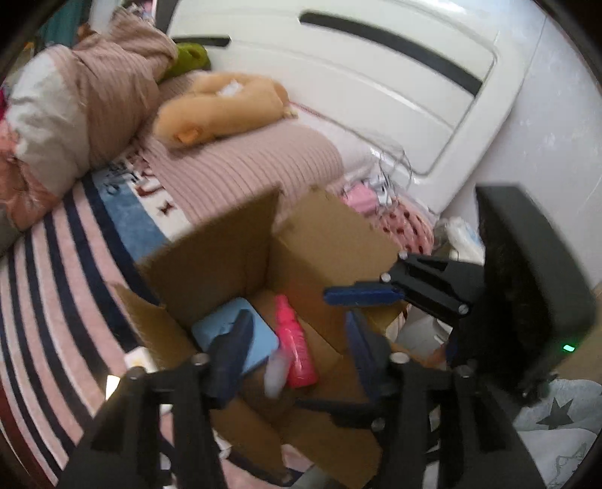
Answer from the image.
Question: Which sits in front relative to the camera, the surface at (415, 213) or the surface at (139, 404)? Answer in a sentence.
Answer: Between the surface at (139, 404) and the surface at (415, 213), the nearer to the camera turns out to be the surface at (139, 404).

Question: Tell me the distance between the camera and the surface at (325, 181). [centimeters] Roughly is fine. Answer in a sentence.
Answer: From where the picture was taken, the surface at (325, 181) is about 40 cm away.

Question: how far away is the surface at (450, 239) from the camera in this shot
[centimeters] Roughly is fine. Answer in a sentence.
Answer: By my estimate, the surface at (450, 239) is 54 cm from the camera.

Question: depth of the surface at (324, 173)
[centimeters] Roughly is fine. Answer in a sentence.
Answer: The surface at (324, 173) sits 39 cm from the camera.

Question: In this picture, how far from the camera is the surface at (237, 345)? [centimeters] Roughly is fine. Answer in a sentence.
Answer: Along the camera's viewing axis, the surface at (237, 345) is 10 cm out.

